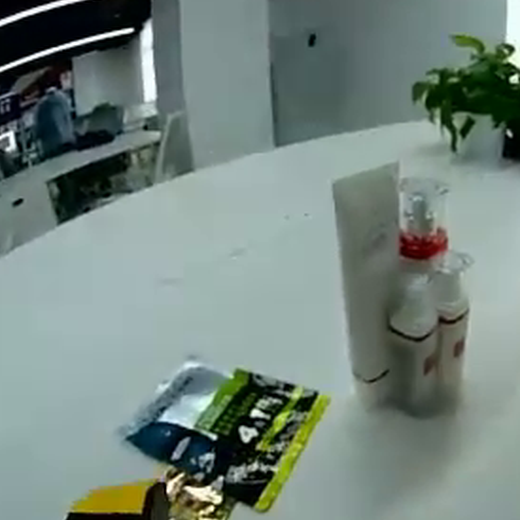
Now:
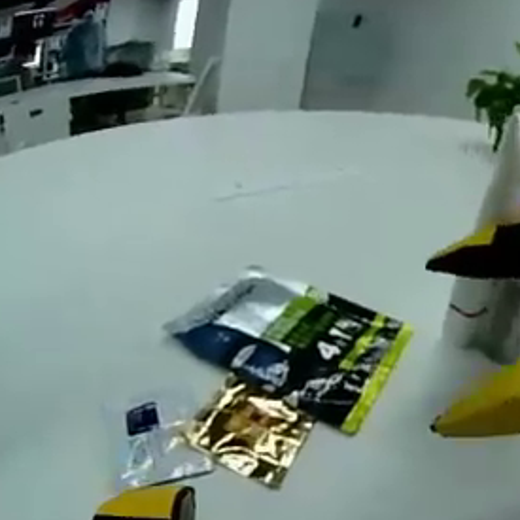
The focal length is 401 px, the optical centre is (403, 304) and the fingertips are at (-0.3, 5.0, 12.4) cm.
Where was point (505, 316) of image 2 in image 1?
[404, 375]
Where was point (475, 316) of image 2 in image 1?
[376, 381]
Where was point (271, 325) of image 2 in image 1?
[202, 415]
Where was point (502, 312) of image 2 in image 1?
[401, 371]
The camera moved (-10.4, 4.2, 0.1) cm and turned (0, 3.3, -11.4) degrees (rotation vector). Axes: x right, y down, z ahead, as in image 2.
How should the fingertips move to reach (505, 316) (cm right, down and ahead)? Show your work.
Match in image 1: (404, 375)
Lens distortion: small
Corrected for the turn = (404, 375) rotated by (0, -3.3, 11.4) degrees = (367, 372)
Shift in x = 367 - 505 = -138 px
Pixels from centre = 367 - 403 = -36 px
Depth = (focal length * move right - pixels from centre * move ahead) / shift = (401 * (-10.4) - (-36) * 0.1) / (-138) = (-4170.4 - (-3.6)) / (-138) = -4166.8 / (-138) = 30.2 cm
Right of the camera ~ 7.9 cm
Down from the camera ~ 1.0 cm
From the fingertips = (right, down, depth) - fingertips = (7.9, 1.0, 30.2) - (-0.3, 5.0, 12.4) = (8.2, -4.0, 17.8) cm
Between the fingers? no
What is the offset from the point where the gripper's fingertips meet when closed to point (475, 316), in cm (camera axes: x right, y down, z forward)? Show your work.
Match in image 1: (376, 381)
Lens distortion: small
Corrected for the turn = (376, 381) rotated by (0, -3.3, 11.4) degrees = (338, 372)
Shift in x = 338 - 475 = -137 px
Pixels from centre = 338 - 403 = -65 px
Depth = (focal length * move right - pixels from centre * move ahead) / shift = (401 * (-10.4) - (-65) * 0.1) / (-137) = (-4170.4 - (-6.5)) / (-137) = -4163.9 / (-137) = 30.4 cm
Right of the camera = (x - centre x) * depth / focal length = (475 - 403) * 30.4 / 401 = 5.5 cm
Down from the camera = (y - centre y) * depth / focal length = (316 - 304) * 30.4 / 401 = 0.9 cm
From the fingertips = (right, down, depth) - fingertips = (5.5, 0.9, 30.4) - (-0.3, 5.0, 12.4) = (5.8, -4.1, 18.0) cm
Between the fingers? no
